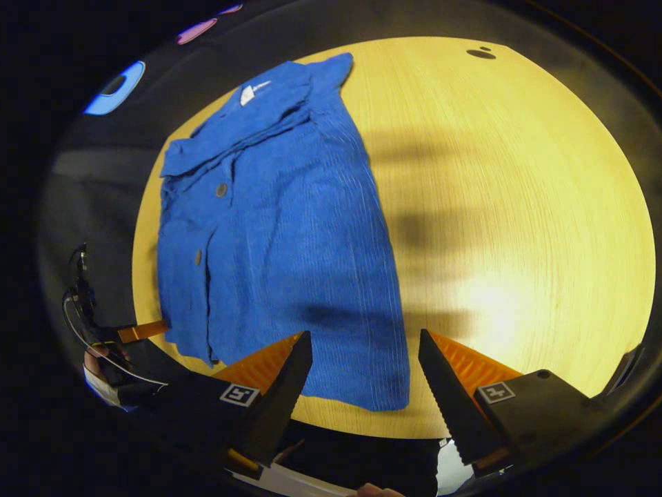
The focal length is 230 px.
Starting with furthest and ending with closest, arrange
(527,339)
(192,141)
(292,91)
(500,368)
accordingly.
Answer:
(192,141)
(292,91)
(527,339)
(500,368)

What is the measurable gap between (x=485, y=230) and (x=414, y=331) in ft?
0.364

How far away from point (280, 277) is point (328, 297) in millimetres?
57

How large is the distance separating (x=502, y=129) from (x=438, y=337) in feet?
0.762

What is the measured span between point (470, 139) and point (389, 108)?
4.01 inches

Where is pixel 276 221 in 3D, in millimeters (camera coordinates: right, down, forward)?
(-59, -32, 231)

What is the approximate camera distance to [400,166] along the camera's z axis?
0.185 m

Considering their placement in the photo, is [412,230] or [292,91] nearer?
[412,230]

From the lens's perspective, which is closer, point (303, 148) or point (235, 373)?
point (235, 373)

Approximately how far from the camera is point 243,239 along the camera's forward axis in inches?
9.78

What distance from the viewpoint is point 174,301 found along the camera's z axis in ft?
0.974

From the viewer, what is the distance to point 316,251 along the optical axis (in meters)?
0.202

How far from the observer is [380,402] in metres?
0.153

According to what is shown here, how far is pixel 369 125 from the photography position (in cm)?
20.7

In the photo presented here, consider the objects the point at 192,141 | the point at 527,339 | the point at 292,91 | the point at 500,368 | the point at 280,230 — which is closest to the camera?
the point at 500,368

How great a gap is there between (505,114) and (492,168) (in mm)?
100

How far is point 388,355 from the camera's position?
0.523 feet

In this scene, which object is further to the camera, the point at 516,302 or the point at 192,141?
the point at 192,141

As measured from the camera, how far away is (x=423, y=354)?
12.3 centimetres

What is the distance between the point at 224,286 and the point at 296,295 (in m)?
0.113

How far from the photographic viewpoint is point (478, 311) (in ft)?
0.452

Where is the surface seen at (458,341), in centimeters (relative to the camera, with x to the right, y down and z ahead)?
(10.0, 8.5, 14.0)

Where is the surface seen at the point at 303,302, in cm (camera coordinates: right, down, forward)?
(-2.7, 5.7, 19.9)
